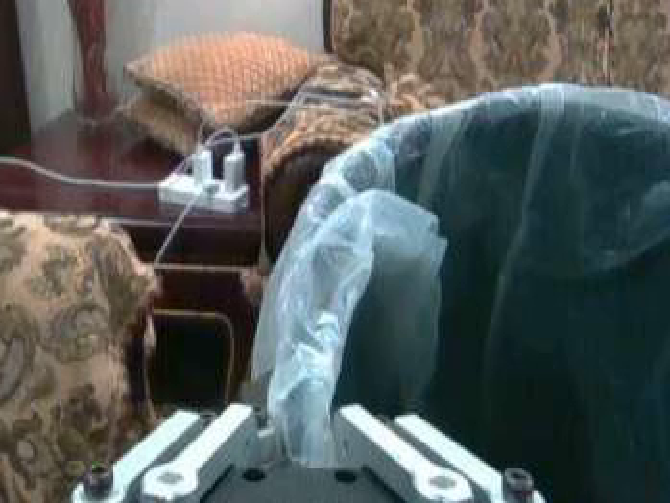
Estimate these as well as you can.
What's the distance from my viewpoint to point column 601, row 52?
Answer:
Approximately 6 feet
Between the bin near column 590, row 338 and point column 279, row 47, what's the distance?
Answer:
Approximately 5 feet
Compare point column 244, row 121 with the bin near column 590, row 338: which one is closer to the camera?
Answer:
The bin near column 590, row 338
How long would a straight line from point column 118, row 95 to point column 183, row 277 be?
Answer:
Approximately 3 feet
